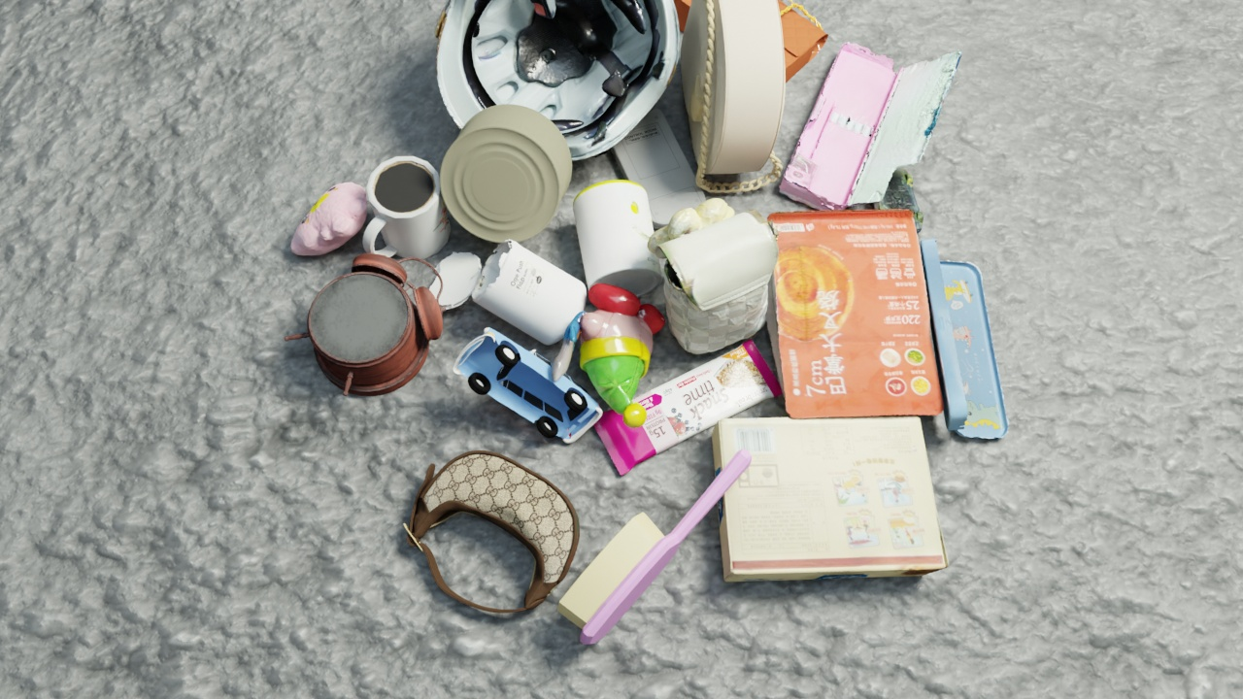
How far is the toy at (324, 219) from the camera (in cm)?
95.1
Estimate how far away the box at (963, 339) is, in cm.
95.2
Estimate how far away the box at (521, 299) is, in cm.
93.7
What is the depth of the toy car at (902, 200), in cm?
102.4
